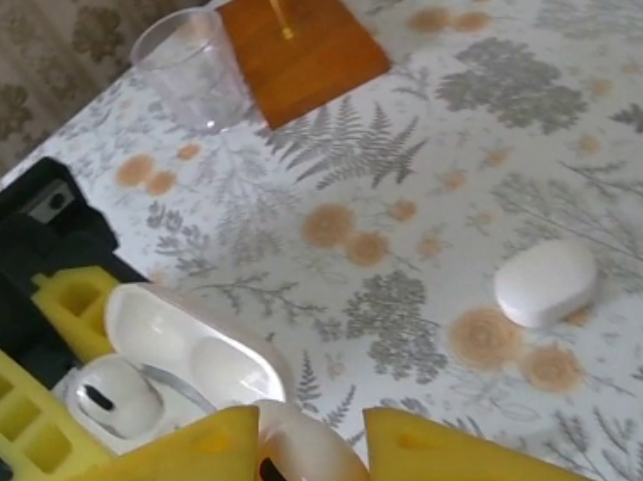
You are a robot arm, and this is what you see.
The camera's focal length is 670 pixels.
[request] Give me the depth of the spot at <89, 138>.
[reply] Approx. 667mm
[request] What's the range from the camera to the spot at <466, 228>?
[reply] Approx. 456mm
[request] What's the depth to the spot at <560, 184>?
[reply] Approx. 452mm
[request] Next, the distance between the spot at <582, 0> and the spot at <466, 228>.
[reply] Approx. 251mm
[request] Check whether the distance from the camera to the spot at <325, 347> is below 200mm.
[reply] No
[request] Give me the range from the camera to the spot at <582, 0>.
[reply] Approx. 554mm
